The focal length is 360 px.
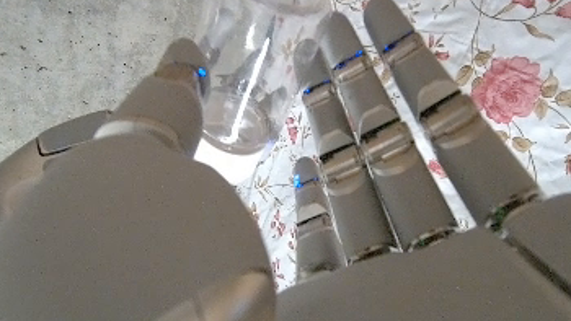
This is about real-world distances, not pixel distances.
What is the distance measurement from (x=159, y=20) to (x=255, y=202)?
1.440 feet

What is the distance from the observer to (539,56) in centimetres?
42.8

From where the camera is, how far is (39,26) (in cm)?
63.3

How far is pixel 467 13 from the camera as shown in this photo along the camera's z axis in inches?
19.36

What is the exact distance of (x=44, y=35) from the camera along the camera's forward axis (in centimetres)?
64.3

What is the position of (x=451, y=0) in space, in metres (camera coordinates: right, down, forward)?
(0.234, -0.207, 0.508)

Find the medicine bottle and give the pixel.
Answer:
(248, 52)

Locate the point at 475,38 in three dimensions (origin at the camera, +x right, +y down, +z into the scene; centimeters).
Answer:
(25.7, -15.1, 48.3)

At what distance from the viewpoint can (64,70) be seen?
68.9 cm

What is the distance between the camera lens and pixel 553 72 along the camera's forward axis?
1.374 feet

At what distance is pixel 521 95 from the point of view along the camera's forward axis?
1.465ft

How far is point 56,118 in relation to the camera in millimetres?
723

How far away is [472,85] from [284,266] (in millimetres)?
548
